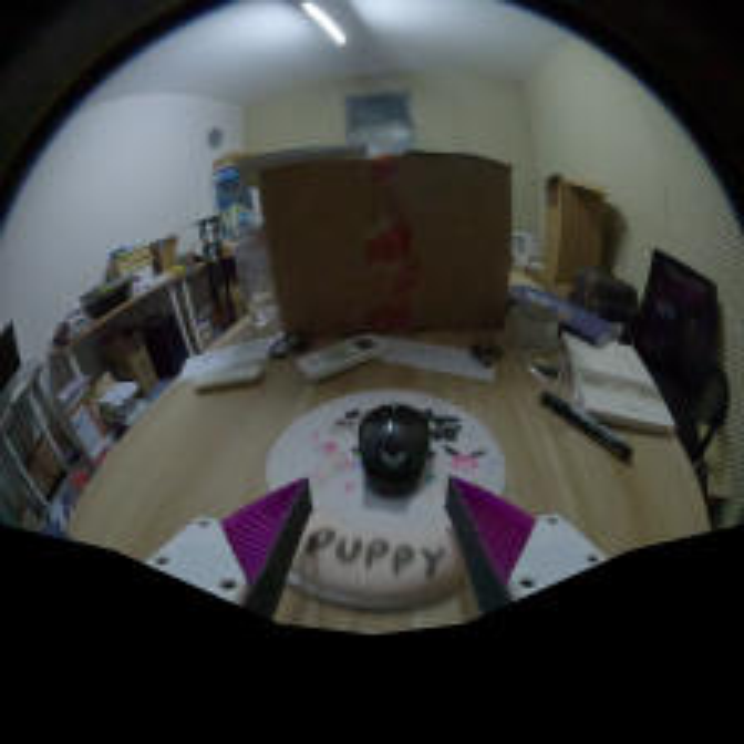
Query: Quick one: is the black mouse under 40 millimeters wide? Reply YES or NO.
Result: NO
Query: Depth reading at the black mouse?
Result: About 244 millimeters
